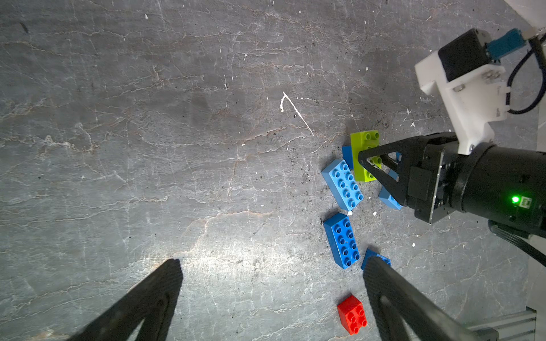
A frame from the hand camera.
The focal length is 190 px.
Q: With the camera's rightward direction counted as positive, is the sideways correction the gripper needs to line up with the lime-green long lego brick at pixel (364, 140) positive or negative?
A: Positive
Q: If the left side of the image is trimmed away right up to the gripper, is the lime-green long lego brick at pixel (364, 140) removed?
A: No
